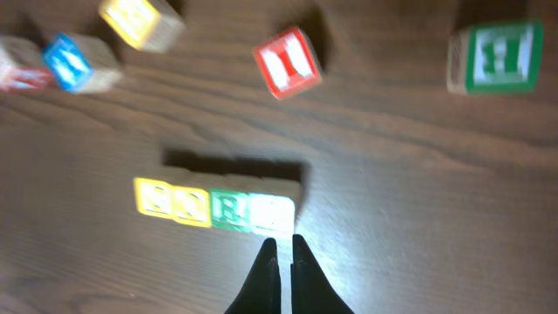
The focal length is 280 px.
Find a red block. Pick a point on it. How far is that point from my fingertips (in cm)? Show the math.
Where the fingertips would meet: pixel (275, 259), depth ≈ 9.5 cm
Red block: pixel (285, 58), depth ≈ 16.0 cm
Forward = object depth - fingertip depth = 16.0 - 9.5 = 6.5 cm
Right of the fingertips ≈ 0.6 cm
Down from the fingertips ≈ -9.0 cm
Total distance = √(forward² + right² + down²) = √(6.5² + 0.6² + (-9.0)²) = 11.1 cm
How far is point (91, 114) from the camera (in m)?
0.244
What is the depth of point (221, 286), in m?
0.258
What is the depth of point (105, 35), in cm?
22.0
